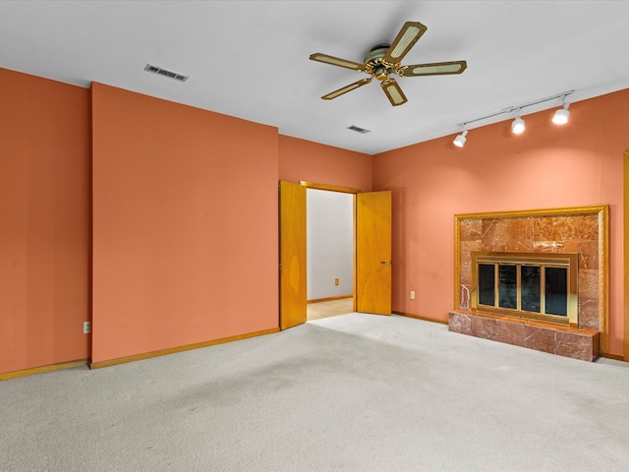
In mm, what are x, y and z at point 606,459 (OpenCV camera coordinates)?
(1667, 1275, 1939)

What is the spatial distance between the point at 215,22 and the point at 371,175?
13.4ft

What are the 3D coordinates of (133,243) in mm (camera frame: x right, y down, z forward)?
(-1857, 75, 3482)

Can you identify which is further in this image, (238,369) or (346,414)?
(238,369)

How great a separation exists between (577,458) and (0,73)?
520 centimetres

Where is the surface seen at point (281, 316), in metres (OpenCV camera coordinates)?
(-0.45, 1.10, 4.65)

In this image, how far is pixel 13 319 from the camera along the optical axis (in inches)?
120

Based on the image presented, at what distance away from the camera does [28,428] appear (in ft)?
7.38

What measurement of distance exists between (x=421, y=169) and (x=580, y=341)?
118 inches

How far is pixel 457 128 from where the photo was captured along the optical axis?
4664 millimetres

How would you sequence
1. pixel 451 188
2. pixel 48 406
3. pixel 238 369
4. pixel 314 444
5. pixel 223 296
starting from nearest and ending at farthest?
1. pixel 314 444
2. pixel 48 406
3. pixel 238 369
4. pixel 223 296
5. pixel 451 188

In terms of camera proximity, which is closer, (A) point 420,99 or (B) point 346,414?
(B) point 346,414

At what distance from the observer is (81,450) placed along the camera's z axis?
79.4 inches

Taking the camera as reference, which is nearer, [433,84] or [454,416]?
[454,416]

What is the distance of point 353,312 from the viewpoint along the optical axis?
5.84 metres

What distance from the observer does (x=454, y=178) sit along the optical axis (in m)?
4.90

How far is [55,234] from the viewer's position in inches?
128

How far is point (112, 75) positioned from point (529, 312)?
5183mm

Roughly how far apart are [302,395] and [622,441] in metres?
2.09

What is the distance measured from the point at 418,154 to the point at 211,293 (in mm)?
3713

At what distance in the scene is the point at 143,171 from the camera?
355cm

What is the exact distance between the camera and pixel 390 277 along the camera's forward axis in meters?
5.54

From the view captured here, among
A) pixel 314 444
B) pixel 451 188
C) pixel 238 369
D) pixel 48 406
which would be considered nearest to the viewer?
pixel 314 444
